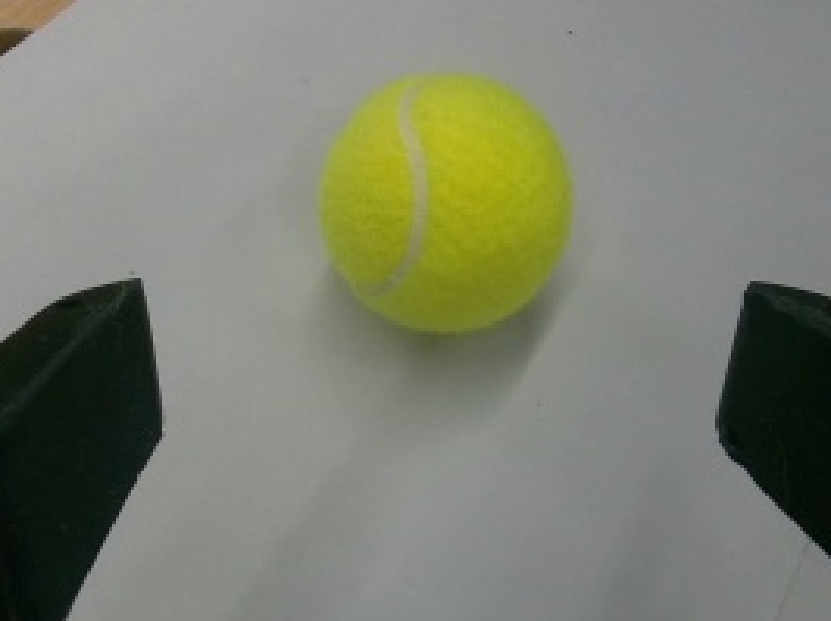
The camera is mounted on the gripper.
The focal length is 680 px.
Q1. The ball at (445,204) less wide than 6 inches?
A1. yes

